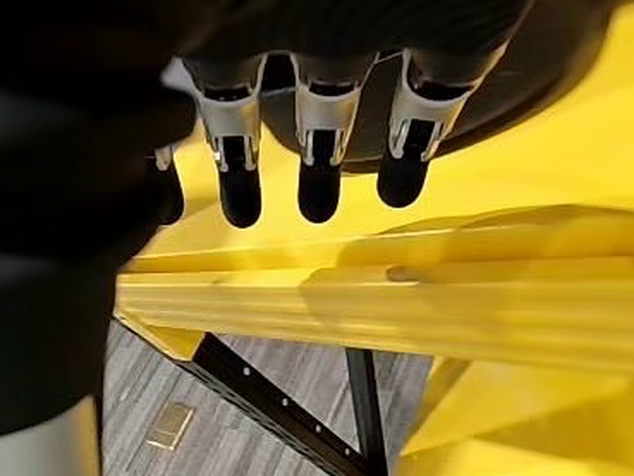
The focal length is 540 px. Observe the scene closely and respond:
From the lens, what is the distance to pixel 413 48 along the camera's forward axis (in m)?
0.10

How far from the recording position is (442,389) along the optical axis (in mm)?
671

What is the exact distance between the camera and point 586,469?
50.5 centimetres

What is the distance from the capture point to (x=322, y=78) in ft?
0.45

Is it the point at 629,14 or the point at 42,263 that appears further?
the point at 629,14

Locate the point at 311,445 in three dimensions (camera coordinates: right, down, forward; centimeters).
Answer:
(-0.5, 21.3, 53.5)

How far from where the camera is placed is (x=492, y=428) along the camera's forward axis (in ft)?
1.94

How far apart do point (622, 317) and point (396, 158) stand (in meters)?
0.07

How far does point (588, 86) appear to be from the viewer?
23.4cm

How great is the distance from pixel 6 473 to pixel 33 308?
0.89 inches

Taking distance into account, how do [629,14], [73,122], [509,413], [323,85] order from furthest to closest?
[509,413] > [629,14] > [323,85] > [73,122]

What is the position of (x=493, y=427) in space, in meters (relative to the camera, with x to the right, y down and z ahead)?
(0.196, 0.209, 0.592)

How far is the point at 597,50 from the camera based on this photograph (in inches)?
9.41

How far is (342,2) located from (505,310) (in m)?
0.11

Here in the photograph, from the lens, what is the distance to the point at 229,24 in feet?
0.27

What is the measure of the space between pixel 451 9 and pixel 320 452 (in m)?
0.53

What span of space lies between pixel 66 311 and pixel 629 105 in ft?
0.73

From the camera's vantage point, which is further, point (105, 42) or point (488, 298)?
point (488, 298)

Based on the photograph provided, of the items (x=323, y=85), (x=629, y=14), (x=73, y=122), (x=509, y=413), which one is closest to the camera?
(x=73, y=122)

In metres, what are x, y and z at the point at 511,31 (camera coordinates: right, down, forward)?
(0.033, -0.035, 0.101)

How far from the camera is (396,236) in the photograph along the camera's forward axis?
0.20m
